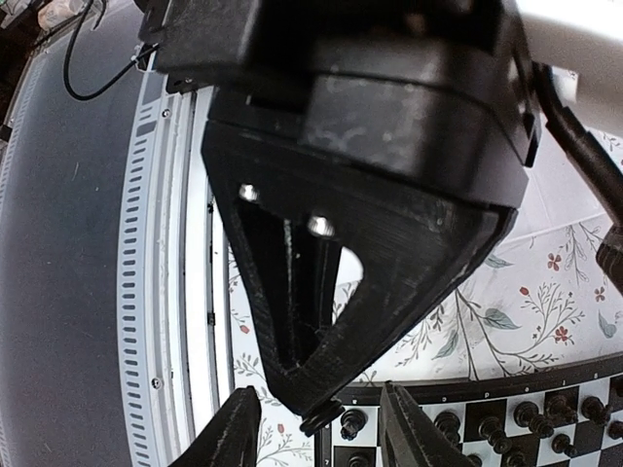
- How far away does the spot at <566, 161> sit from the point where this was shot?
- Somewhere near 22.5 cm.
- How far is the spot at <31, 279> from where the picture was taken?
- Approximately 33.4 cm.
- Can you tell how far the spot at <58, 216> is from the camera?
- It's 33.9 cm away.
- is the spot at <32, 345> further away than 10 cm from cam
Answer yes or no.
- Yes.
